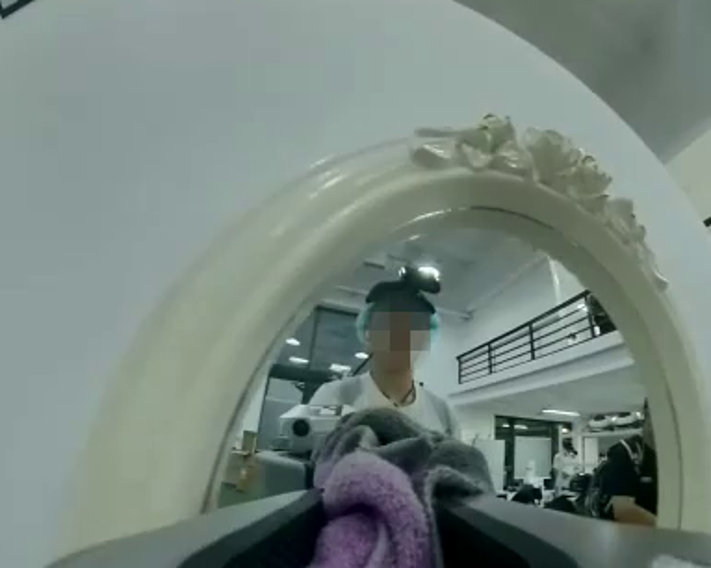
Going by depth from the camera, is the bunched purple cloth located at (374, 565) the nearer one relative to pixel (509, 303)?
Yep.
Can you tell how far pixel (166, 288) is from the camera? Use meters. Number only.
0.110
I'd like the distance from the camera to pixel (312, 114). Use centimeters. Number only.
18.0
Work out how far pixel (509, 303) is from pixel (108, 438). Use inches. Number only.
257.8
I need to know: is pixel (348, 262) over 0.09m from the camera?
Yep.
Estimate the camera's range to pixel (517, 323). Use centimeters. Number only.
528.2
